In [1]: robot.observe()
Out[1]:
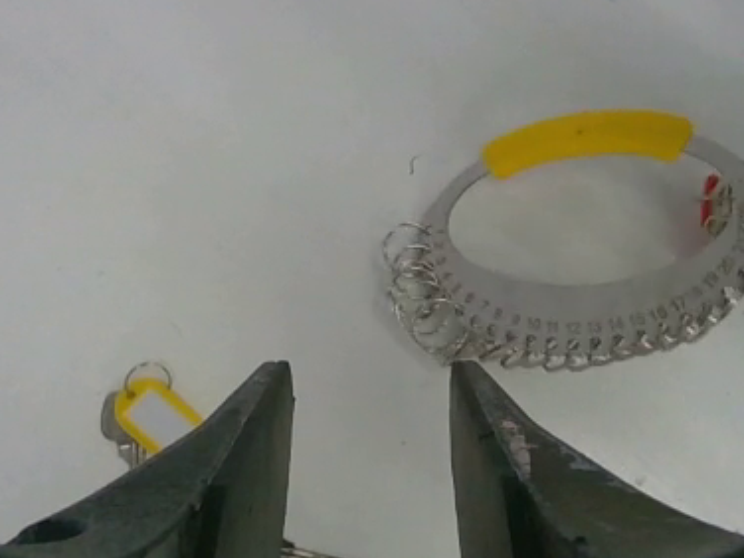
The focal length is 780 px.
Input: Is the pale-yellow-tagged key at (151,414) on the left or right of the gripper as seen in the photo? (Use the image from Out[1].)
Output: left
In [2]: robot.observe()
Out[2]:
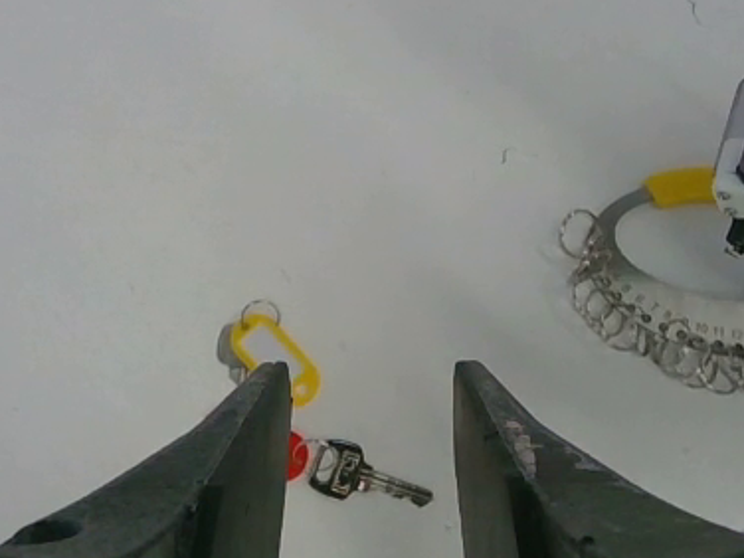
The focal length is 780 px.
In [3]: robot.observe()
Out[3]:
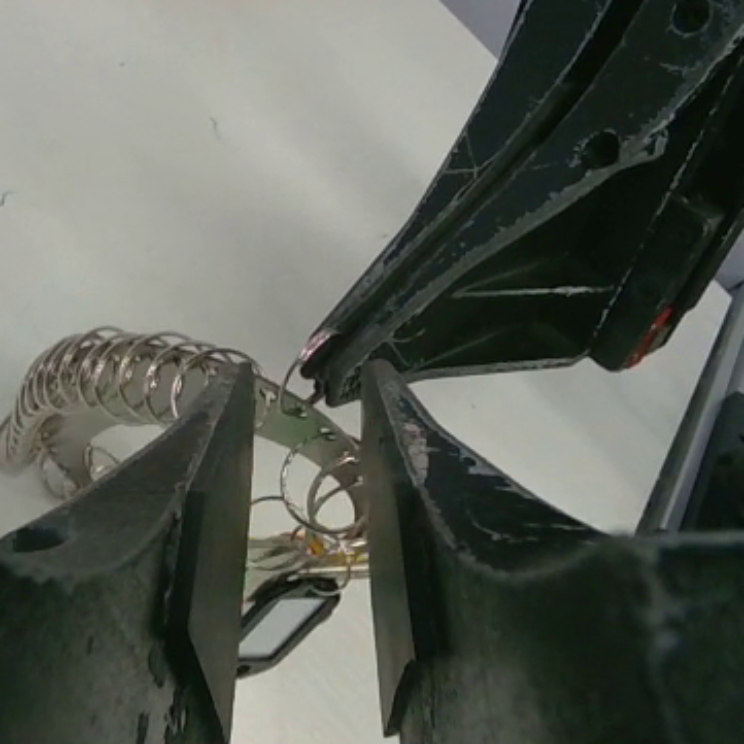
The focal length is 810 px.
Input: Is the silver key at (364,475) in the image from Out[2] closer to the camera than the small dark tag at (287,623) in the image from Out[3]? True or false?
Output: false
